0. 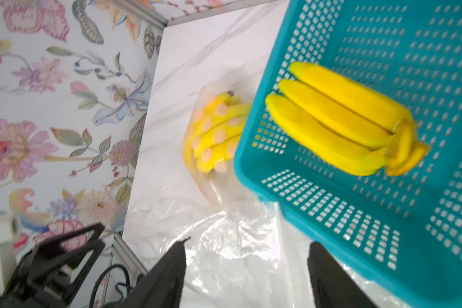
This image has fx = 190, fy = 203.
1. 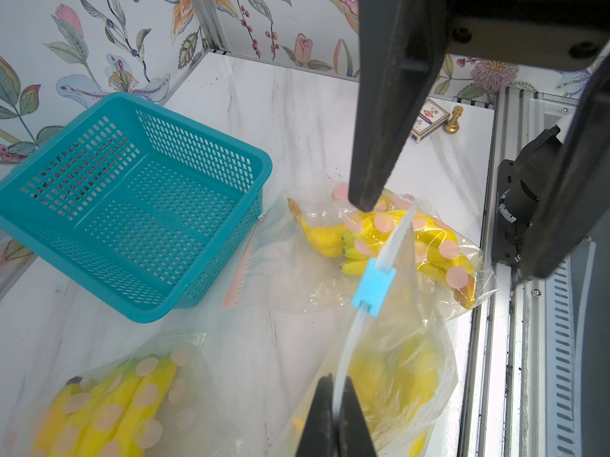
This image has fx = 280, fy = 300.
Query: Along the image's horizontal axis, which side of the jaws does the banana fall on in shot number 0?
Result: right
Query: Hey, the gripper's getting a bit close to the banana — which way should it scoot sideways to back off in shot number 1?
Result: right
